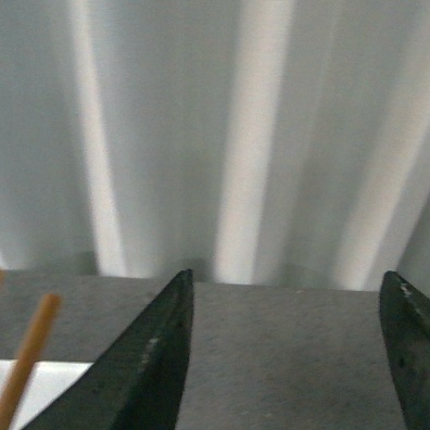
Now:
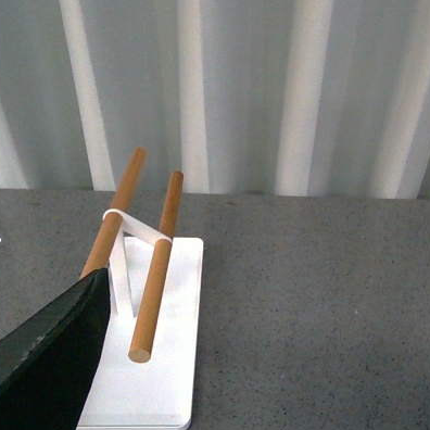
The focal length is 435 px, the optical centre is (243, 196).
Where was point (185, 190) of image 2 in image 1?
[97, 272]
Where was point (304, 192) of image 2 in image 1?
[248, 280]
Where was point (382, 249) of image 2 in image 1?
[337, 380]
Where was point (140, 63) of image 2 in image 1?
[29, 116]
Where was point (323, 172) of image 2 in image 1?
[272, 258]
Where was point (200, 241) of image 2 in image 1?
hidden
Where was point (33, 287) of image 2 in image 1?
out of view
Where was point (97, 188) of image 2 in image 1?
out of view
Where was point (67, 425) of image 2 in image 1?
on the gripper
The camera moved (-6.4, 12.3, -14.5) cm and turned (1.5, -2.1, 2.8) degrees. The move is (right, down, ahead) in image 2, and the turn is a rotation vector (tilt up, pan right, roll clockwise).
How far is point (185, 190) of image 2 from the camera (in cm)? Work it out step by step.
Match in image 1: (97, 272)
Lens distortion: small
With the camera's turn undone = (97, 272) rotated by (-1.5, 2.1, -2.8) degrees = (118, 289)
Shift in y = 289 - 190 = 99 px
Pixels from centre = 289 - 196 = 93 px
Depth = (focal length × move down - pixels from centre × move ahead) / shift = (435 × 12.3 - 93 × (-14.5)) / 99 = (5350.5 - (-1348.5)) / 99 = 6699 / 99 = 67.7 cm
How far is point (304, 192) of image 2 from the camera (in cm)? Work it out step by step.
Match in image 1: (248, 280)
Lens distortion: small
With the camera's turn undone = (248, 280) rotated by (-1.5, 2.1, -2.8) degrees = (268, 291)
Shift in y = 291 - 192 = 99 px
Pixels from centre = 291 - 196 = 95 px
Depth = (focal length × move down - pixels from centre × move ahead) / shift = (435 × 12.3 - 95 × (-14.5)) / 99 = (5350.5 - (-1377.5)) / 99 = 6728 / 99 = 68.0 cm
